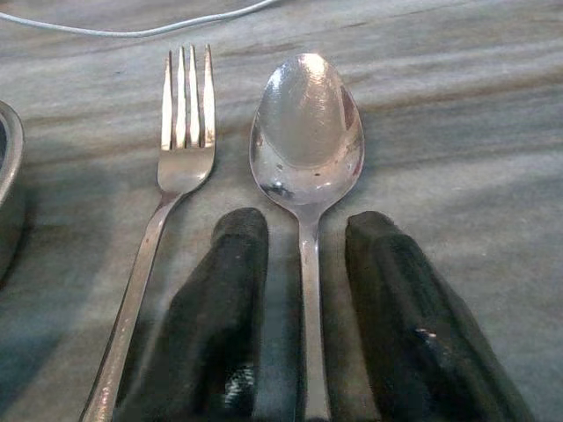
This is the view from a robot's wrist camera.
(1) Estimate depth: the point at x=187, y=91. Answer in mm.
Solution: I'd estimate 173 millimetres.
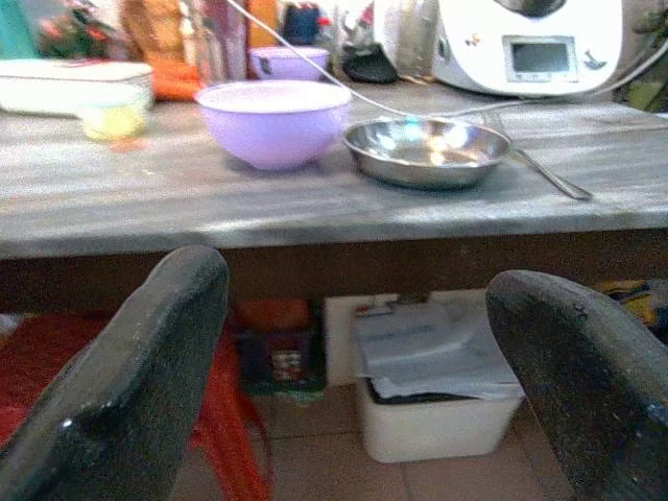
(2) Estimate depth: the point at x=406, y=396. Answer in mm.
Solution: I'd estimate 803 millimetres.
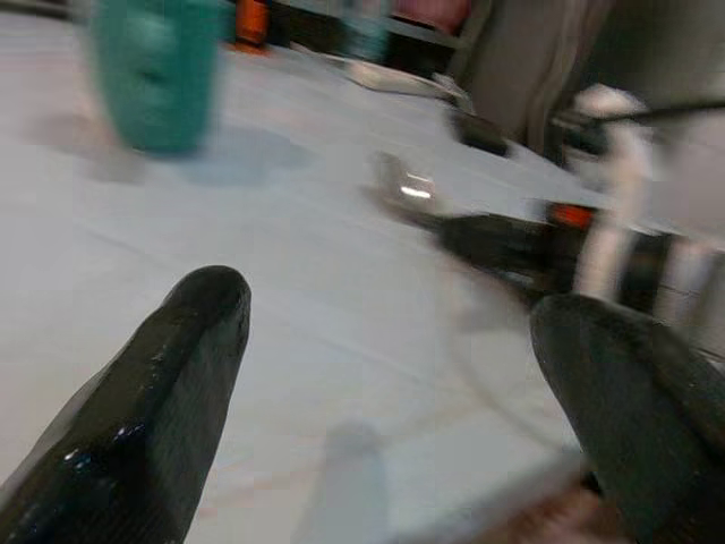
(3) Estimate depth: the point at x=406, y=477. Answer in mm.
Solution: I'd estimate 164 millimetres.
